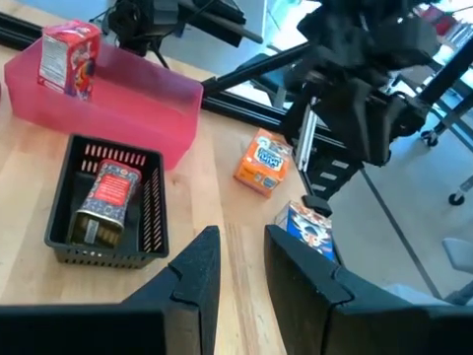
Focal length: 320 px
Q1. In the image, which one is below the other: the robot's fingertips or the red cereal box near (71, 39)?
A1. the robot's fingertips

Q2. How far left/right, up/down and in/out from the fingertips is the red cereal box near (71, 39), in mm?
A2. 180 millimeters left; 85 millimeters up; 320 millimeters forward

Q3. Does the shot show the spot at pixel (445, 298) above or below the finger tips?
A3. below

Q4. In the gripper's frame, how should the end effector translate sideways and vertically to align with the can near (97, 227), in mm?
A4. 119 millimeters left; 90 millimeters down

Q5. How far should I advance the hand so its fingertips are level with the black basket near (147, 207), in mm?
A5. 252 millimeters

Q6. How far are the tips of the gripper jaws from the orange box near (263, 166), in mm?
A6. 408 millimeters

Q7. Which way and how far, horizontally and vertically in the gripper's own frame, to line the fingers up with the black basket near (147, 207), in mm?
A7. 87 millimeters left; 105 millimeters down

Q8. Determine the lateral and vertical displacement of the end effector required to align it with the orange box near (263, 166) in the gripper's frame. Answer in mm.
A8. 73 millimeters right; 96 millimeters down

